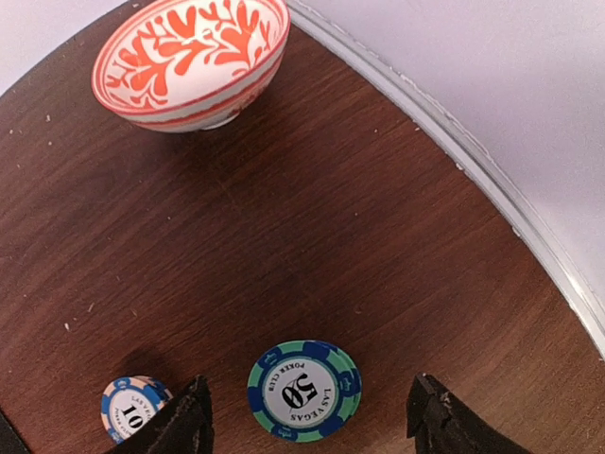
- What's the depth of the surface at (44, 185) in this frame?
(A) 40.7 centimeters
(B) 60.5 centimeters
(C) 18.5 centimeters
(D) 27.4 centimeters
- (C)
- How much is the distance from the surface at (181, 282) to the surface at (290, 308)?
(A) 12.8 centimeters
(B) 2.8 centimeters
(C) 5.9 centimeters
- (C)
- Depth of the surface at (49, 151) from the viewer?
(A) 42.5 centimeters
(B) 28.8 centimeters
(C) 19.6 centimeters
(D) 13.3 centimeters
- (C)
